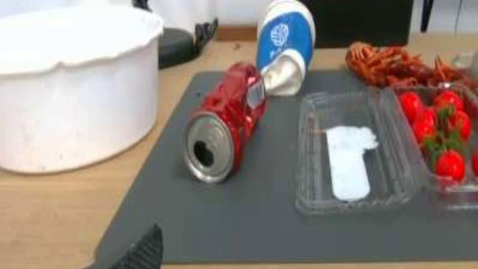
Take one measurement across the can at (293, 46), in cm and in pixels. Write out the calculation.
Actual size ~ 8.3 cm
Edge pixels: (258, 46), (313, 46)
Size in the image = 313 - 258 = 55 px
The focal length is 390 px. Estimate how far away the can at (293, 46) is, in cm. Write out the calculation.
Distance = focal length * actual size / size in the image = 390 * 8.3 / 55 = 58.9 cm
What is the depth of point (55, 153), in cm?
39.0
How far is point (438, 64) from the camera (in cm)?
53.9
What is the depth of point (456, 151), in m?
0.388
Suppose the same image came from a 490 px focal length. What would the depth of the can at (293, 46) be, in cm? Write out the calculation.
Distance = focal length * actual size / size in the image = 490 * 8.3 / 55 = 73.9 cm
